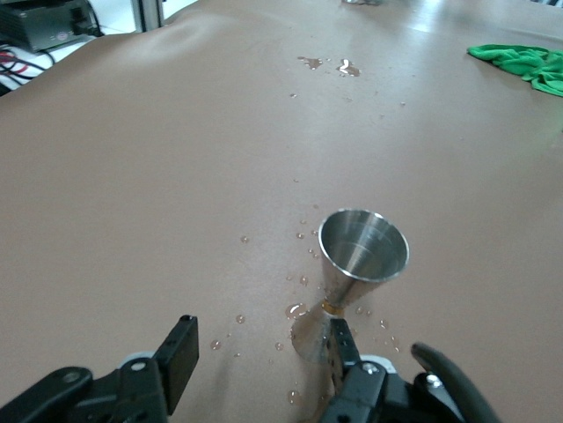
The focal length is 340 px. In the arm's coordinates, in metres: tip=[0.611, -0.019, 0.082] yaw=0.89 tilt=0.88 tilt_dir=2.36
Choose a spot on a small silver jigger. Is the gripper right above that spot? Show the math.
Small silver jigger: pixel (364, 248)
Spot straight below the gripper: (254, 399)
Offset right in the image ≈ 0.055 m
Offset up in the image ≈ 0.052 m
Image right, in the arm's axes = (cos(yaw), sin(yaw)) = (cos(0.89), sin(0.89)) = (0.629, 0.777)
Image up, in the arm's axes = (-sin(yaw), cos(yaw)) = (-0.777, 0.629)
Move = offset right × image right + offset up × image up = 0.055 × (0.629, 0.777) + 0.052 × (-0.777, 0.629) = (-0.006, 0.075) m
Goal = tip + move = (0.611, -0.019) + (-0.006, 0.075) = (0.605, 0.056) m
Length of the move = √((-0.006)² + 0.075²) = 0.075 m
Lined up (within 0.02 m)? 0.075 ≥ 0.02, so no
